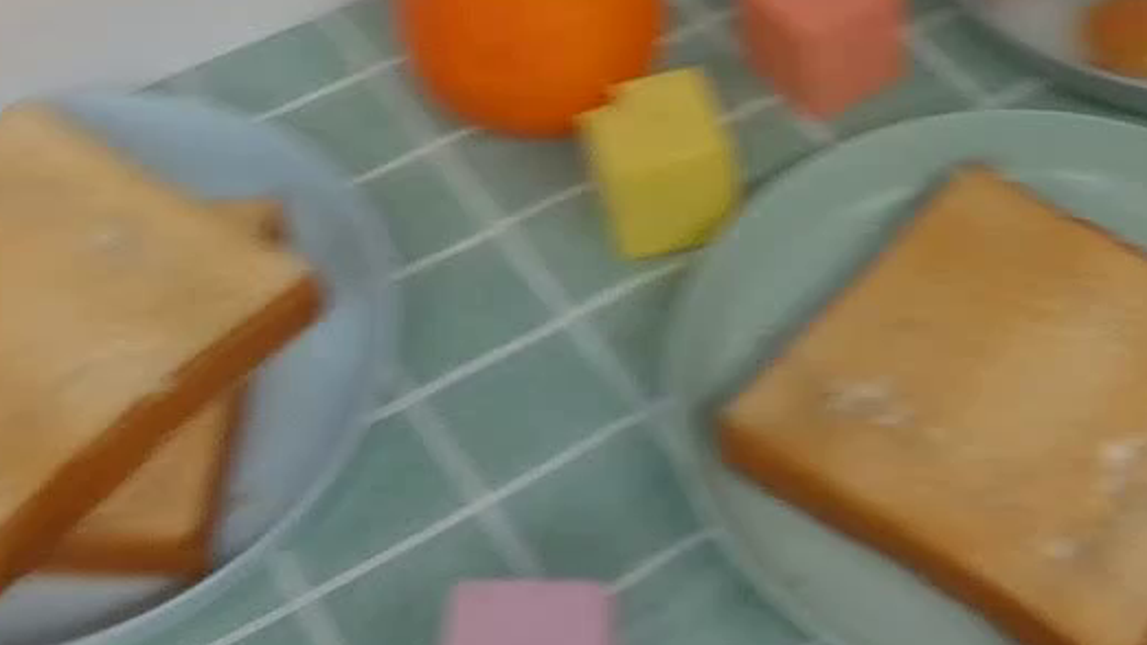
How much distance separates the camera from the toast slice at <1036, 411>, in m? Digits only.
0.479
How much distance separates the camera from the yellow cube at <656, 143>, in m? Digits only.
0.530
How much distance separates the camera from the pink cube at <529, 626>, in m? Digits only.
0.423
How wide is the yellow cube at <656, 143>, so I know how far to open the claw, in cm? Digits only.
3.7
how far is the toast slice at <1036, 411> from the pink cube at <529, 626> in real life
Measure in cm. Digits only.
13.4
